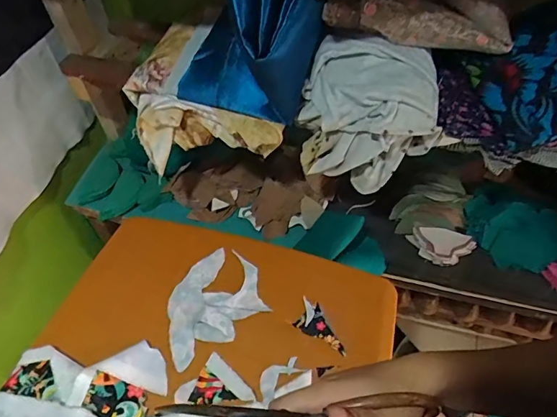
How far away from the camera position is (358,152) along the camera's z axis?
2.052 feet

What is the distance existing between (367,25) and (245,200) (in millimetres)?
418

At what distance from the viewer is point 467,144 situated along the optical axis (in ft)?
2.023

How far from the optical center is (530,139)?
0.539 meters

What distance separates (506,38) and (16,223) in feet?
2.909

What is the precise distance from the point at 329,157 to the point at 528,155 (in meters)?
0.263

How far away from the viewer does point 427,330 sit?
127.1 centimetres

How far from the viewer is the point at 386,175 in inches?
25.16

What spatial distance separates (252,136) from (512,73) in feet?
1.173

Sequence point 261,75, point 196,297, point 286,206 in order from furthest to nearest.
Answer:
1. point 286,206
2. point 196,297
3. point 261,75

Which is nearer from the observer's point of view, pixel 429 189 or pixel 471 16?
pixel 471 16

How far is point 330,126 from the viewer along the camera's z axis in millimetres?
600

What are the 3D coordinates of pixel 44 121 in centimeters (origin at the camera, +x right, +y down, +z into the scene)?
(-46.7, -17.3, 86.1)

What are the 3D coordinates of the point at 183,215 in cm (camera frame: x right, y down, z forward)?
(-19.0, 1.4, 86.2)

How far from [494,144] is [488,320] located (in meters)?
0.514

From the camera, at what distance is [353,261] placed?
2.492ft

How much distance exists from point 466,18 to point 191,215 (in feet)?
1.879

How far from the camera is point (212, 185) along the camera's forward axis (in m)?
0.867

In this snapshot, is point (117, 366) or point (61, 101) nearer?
point (117, 366)

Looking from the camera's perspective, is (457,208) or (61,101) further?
(61,101)

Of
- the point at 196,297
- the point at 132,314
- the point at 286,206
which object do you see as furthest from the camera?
the point at 286,206

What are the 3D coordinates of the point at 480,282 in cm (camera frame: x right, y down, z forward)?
(34.6, 12.7, 74.8)

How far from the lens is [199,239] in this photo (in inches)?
28.35
